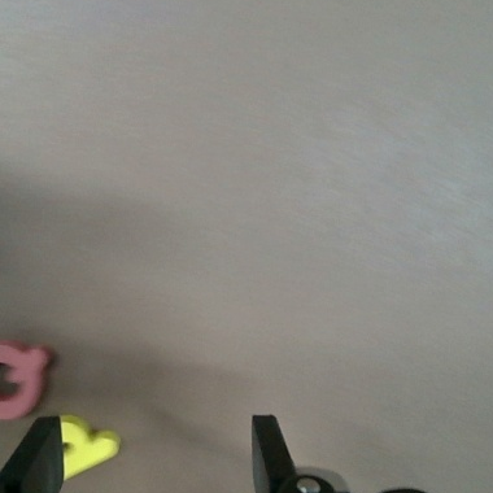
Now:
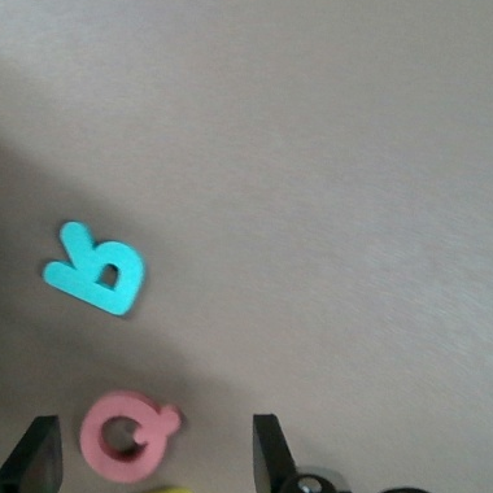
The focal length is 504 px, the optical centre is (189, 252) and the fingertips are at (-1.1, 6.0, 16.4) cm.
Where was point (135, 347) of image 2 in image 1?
out of view
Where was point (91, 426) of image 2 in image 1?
out of view
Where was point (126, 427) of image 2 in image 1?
[2, 371]
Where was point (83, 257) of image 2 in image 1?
out of view
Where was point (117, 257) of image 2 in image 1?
out of view
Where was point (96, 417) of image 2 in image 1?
out of view
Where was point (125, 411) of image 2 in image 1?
out of view
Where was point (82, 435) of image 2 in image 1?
out of view
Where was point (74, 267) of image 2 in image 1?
out of view
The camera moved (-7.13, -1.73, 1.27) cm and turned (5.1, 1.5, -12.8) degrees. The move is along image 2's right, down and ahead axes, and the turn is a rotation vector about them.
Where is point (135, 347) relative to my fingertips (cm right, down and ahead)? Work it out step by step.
Same point in image 1: out of view, so can't triangulate
Estimated depth ≈ 19.6 cm
Right of the camera = (x - centre x) · depth / focal length = (135 - 189) · 19.6 / 504 = -2.1 cm
Down from the camera = (y - centre y) · depth / focal length = (347 - 252) · 19.6 / 504 = 3.7 cm
From the fingertips = (right, down, depth) - fingertips = (-2.1, 3.7, 19.6) - (-1.1, 6.0, 16.4) = (-1.0, -2.3, 3.2) cm
Is that point where the fingertips would close? no
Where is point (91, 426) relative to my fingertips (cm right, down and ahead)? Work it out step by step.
Same point in image 1: out of view, so can't triangulate
Estimated depth ≈ 19.0 cm
Right of the camera = (x - centre x) · depth / focal length = (91 - 189) · 19.0 / 504 = -3.7 cm
Down from the camera = (y - centre y) · depth / focal length = (426 - 252) · 19.0 / 504 = 6.6 cm
From the fingertips = (right, down, depth) - fingertips = (-3.7, 6.6, 19.0) - (-1.1, 6.0, 16.4) = (-2.6, 0.6, 2.6) cm
Is that point where the fingertips would close? no
